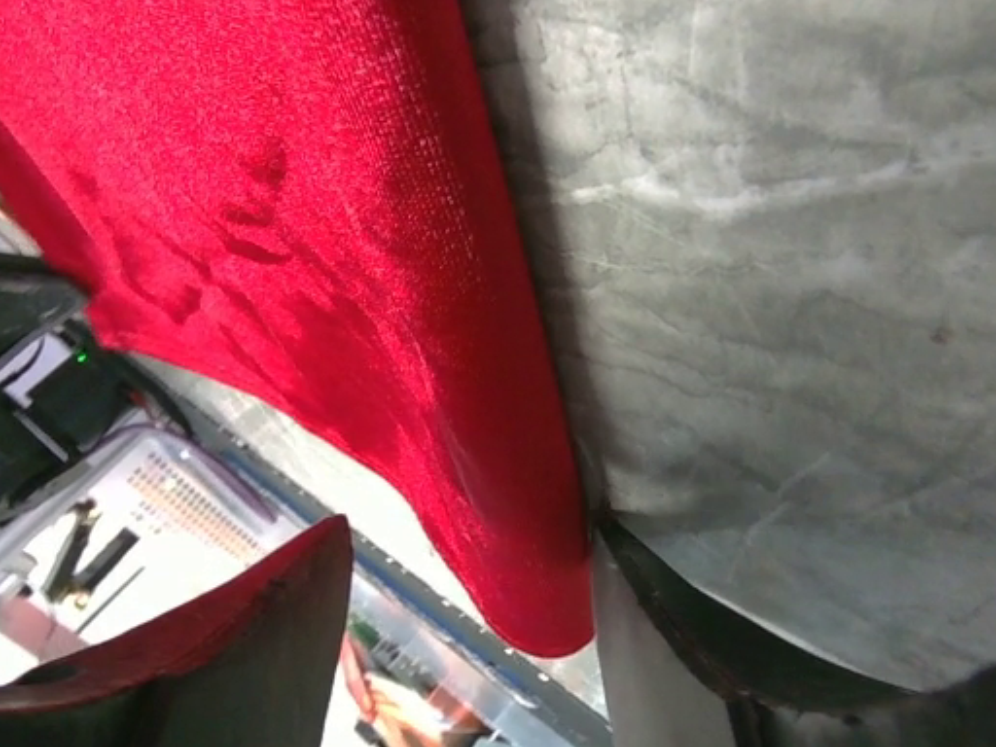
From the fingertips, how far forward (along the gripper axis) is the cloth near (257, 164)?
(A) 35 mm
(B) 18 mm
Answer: (A) 35 mm
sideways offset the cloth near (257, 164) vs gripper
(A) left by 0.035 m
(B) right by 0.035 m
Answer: (A) left by 0.035 m
